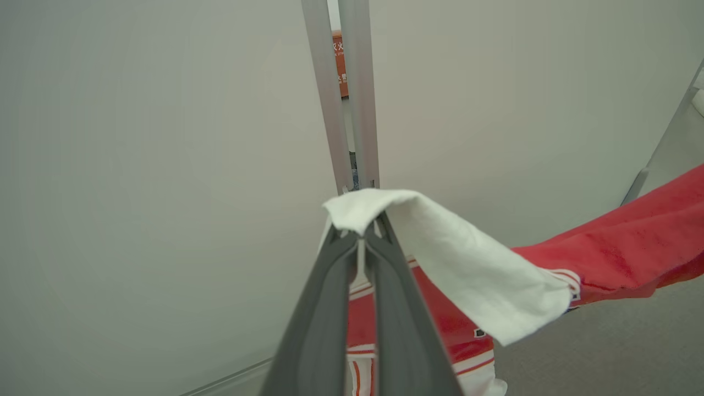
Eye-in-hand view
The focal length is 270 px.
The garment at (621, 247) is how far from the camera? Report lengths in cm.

approx. 18.5 cm

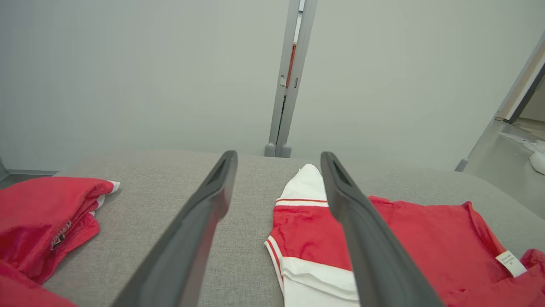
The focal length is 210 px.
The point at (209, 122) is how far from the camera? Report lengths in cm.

approx. 75.4 cm

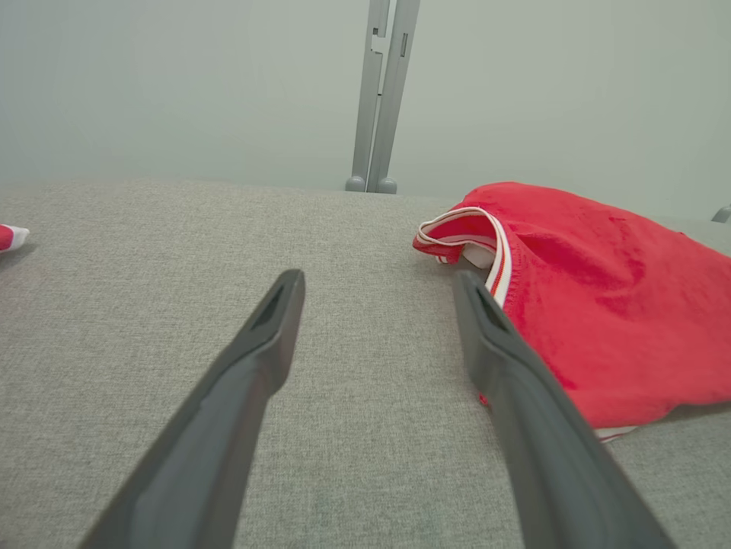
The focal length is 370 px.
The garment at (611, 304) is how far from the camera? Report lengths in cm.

approx. 28.3 cm

